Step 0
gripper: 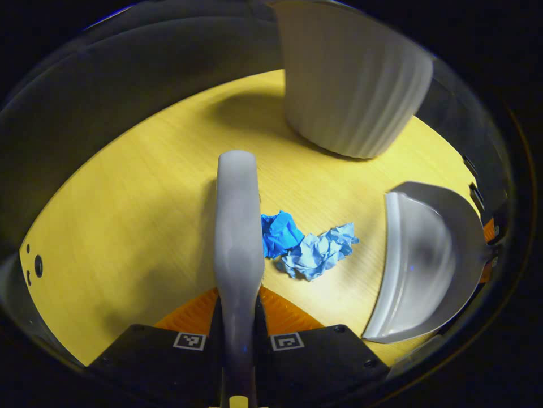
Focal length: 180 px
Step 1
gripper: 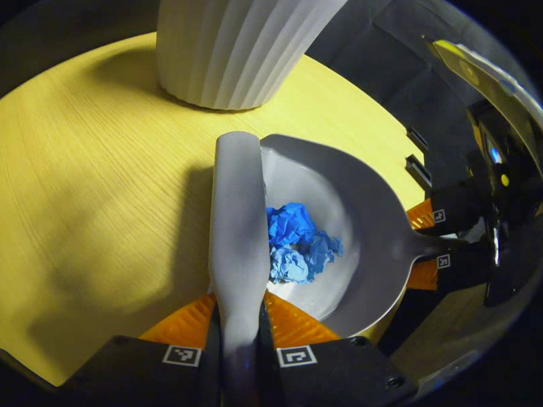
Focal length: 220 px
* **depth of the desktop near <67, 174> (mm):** 145
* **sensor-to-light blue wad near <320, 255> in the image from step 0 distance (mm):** 161
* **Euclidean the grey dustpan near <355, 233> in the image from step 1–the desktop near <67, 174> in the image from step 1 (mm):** 327
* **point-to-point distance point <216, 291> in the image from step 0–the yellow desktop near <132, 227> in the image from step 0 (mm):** 139
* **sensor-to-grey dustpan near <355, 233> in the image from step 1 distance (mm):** 230
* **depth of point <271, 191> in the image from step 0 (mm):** 210
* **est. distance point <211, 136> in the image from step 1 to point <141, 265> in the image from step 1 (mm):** 178
